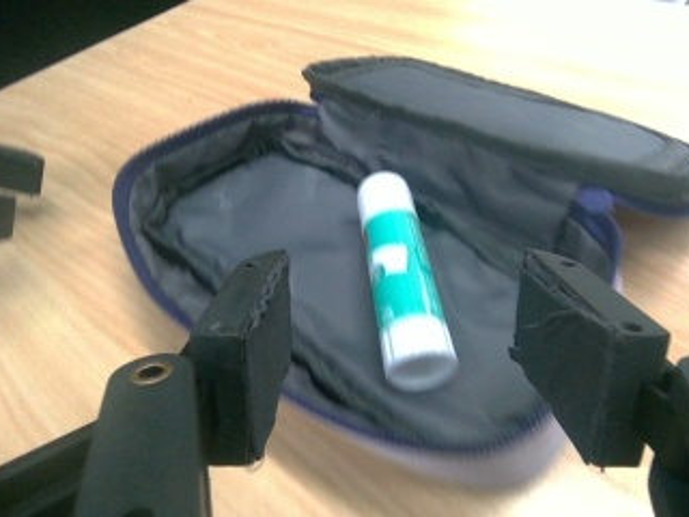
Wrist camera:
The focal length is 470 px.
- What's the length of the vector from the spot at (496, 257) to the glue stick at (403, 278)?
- around 54 mm
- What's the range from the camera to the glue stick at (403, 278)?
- around 173 mm
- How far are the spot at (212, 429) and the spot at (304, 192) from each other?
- around 188 mm
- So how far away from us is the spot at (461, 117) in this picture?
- around 214 mm
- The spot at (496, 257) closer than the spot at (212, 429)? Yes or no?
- no
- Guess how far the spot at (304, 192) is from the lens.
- around 250 mm
